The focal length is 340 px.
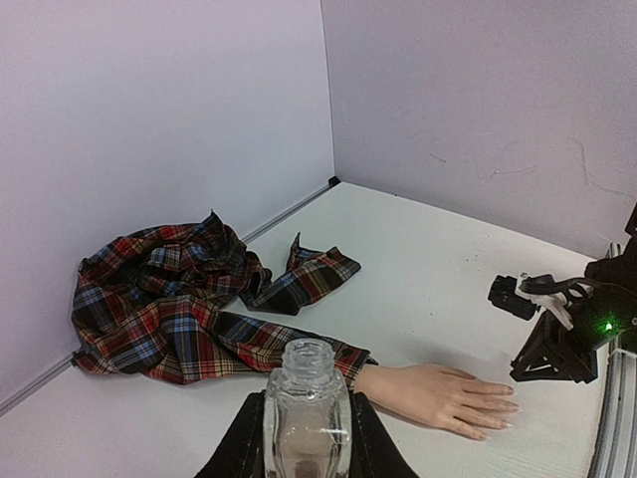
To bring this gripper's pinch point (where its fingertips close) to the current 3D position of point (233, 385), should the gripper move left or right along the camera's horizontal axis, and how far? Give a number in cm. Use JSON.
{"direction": "left", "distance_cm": 10.4}

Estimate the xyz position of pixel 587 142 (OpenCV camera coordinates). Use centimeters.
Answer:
(53.8, -17.4, 48.7)

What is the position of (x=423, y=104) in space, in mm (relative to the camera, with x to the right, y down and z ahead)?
(255, -289, 695)

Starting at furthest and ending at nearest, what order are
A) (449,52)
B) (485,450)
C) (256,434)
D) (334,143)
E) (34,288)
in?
1. (334,143)
2. (449,52)
3. (34,288)
4. (485,450)
5. (256,434)

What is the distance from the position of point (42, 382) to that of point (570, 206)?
106.1 cm

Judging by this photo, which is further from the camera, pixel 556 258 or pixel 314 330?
pixel 556 258

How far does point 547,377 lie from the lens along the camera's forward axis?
28.5cm

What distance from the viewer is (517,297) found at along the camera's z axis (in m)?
0.285

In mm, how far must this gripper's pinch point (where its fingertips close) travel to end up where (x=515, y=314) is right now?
287

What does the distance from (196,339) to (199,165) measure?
0.333 metres

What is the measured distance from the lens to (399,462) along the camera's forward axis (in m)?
0.058

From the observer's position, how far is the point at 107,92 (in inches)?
16.92

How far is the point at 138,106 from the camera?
0.478 meters

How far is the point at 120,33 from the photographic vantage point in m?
0.409

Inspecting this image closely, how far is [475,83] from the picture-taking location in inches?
23.40

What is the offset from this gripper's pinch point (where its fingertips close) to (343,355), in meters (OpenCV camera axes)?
(0.041, 0.098, 0.302)

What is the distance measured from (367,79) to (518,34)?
0.373m

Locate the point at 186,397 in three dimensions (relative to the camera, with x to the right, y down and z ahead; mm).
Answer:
(-169, 226, 407)

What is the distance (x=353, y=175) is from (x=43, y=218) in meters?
0.752

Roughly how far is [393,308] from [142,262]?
0.412 metres

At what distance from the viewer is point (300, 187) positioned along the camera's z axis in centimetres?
86.0

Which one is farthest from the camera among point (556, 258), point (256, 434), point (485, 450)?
point (556, 258)

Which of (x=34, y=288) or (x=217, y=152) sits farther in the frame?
(x=217, y=152)

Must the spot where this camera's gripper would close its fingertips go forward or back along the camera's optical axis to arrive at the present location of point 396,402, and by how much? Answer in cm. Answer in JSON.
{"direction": "forward", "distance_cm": 25.6}

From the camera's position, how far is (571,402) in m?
0.314

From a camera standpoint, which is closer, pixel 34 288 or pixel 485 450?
pixel 485 450

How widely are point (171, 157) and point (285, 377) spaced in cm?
55.6
